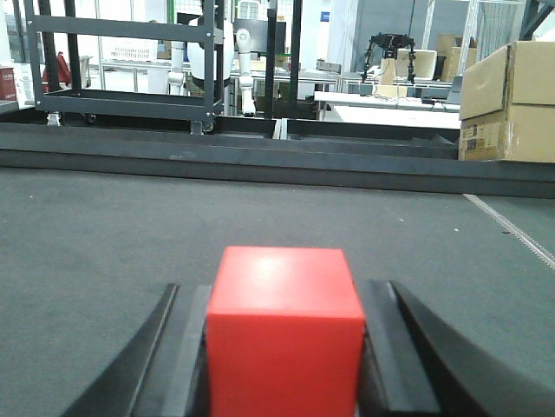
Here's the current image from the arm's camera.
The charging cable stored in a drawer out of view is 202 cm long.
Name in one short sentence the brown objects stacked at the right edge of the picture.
They are cardboard boxes.
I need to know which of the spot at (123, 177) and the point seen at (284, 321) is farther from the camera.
The spot at (123, 177).
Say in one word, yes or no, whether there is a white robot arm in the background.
Yes
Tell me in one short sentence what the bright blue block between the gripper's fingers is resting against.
The block between the gripper's fingers is red, not bright blue.
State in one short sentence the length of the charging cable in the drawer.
The charging cable is 202 cm long.
